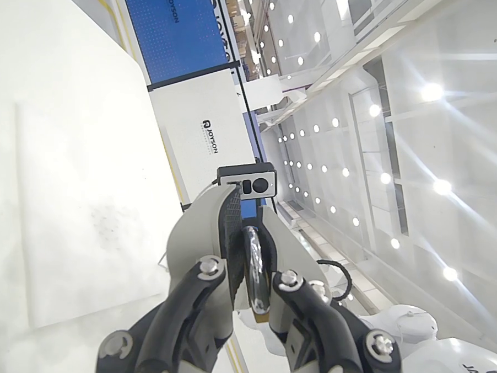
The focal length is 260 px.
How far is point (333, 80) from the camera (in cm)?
573.6
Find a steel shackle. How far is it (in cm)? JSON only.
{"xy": [252, 267], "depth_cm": 10.8}
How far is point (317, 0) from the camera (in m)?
5.03
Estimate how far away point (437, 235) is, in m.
4.42
